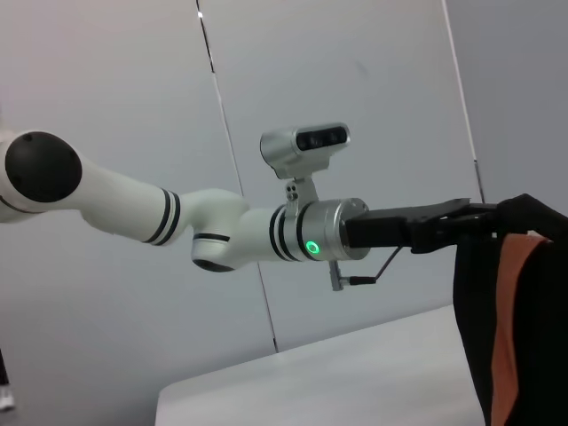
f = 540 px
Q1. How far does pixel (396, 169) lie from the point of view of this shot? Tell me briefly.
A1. Approximately 89.7 centimetres.

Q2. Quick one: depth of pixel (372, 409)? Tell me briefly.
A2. Approximately 57.4 centimetres.

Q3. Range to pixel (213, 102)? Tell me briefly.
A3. The camera is 84.6 centimetres from pixel (213, 102).

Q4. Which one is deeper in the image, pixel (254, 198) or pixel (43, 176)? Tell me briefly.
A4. Pixel (254, 198) is the farther one.

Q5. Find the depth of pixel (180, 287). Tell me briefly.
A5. I'd estimate 84.3 centimetres.

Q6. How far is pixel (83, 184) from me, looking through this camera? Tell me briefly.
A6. Close to 48.3 centimetres.

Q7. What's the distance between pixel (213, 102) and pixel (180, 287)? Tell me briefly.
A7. About 29.6 centimetres apart.

